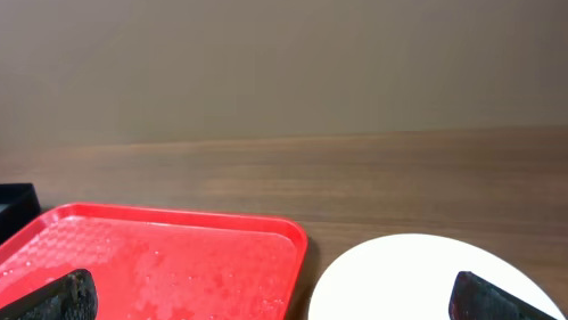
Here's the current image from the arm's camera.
Measured from the camera, pixel x=314, y=253 is 40.4 centimeters away.
Relative to the camera, pixel x=468, y=236 sits at a depth of 39.3 centimeters.
The camera sees pixel x=89, y=6 at a depth of 62.1 centimeters.
In this image, the depth of pixel x=566, y=70 is roughly 52.6 centimeters.
The camera is separated from pixel x=419, y=66 by 56.3 centimeters.
The z-distance from the camera to pixel x=254, y=290 is 36.7 centimeters.
From the viewpoint of this photo, pixel x=121, y=101 is 71.1 centimeters away.
